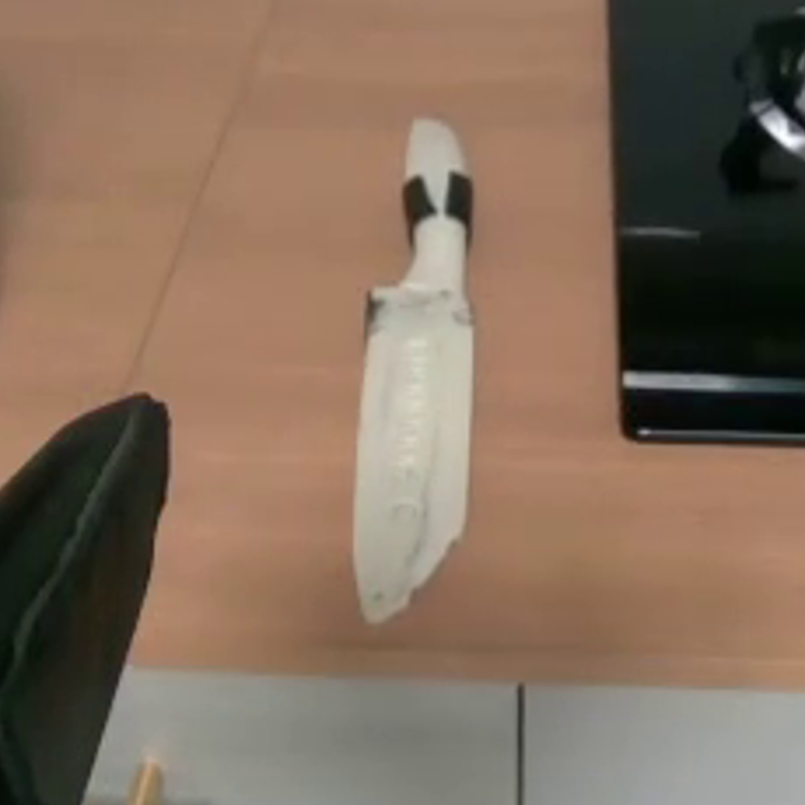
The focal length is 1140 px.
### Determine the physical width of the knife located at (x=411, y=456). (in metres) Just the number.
0.039

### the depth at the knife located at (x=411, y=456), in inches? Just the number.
15.7

